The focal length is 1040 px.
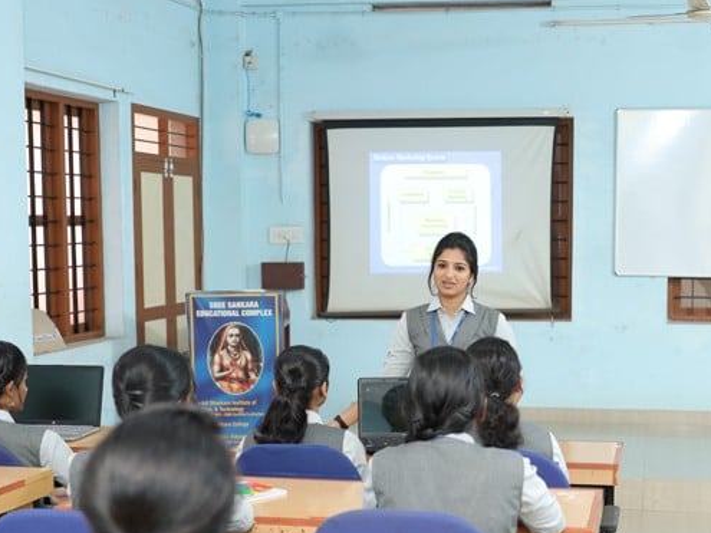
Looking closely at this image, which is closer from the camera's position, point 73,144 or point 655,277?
point 73,144

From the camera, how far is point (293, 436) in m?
3.30

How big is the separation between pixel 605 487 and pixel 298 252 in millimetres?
4637

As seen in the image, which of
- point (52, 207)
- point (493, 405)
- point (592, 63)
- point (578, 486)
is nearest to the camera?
point (493, 405)

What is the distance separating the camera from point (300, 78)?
788 cm

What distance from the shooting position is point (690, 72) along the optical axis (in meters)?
7.41

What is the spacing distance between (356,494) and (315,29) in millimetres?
5496

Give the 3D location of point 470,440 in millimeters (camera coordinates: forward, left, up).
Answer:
(2409, -265, -401)

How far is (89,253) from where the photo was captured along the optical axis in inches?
259

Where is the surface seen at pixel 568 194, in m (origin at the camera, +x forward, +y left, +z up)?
(7.65, -1.55, 0.52)

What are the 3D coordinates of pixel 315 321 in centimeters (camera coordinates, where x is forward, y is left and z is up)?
(796, 31, -42)

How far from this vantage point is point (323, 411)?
313 inches

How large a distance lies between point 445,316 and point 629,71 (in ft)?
13.3

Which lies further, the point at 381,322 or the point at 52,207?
the point at 381,322

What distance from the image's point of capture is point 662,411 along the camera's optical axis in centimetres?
752

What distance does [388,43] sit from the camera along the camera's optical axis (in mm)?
7752

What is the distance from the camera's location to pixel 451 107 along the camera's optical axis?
25.3ft

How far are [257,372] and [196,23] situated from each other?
288 centimetres

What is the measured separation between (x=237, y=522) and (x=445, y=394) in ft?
2.11

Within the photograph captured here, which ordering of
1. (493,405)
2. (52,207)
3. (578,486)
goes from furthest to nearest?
(52,207) > (578,486) > (493,405)

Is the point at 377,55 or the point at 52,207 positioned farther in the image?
the point at 377,55

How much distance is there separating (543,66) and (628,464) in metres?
2.99

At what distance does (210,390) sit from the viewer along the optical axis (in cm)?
632
